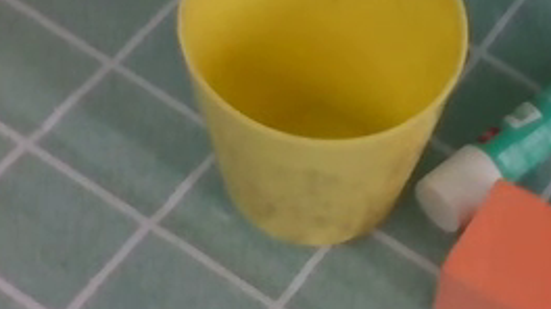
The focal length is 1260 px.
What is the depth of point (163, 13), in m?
0.44
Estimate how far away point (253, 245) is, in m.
0.40
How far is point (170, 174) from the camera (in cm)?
41.0
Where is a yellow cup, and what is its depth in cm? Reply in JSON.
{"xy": [322, 28], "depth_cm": 39.7}
